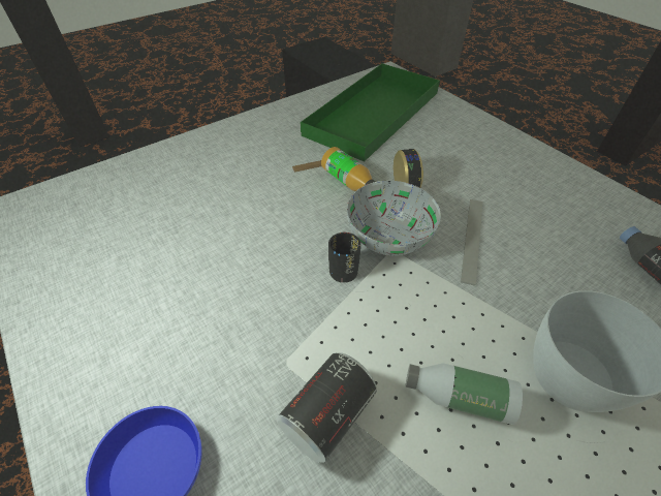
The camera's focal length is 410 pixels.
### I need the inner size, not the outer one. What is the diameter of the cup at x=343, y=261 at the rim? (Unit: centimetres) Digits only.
4.5

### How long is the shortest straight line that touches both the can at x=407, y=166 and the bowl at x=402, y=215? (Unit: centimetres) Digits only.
2.1

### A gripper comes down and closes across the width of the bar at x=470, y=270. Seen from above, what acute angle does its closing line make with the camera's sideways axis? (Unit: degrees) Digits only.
17

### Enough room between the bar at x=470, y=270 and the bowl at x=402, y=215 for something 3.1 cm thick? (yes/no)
yes

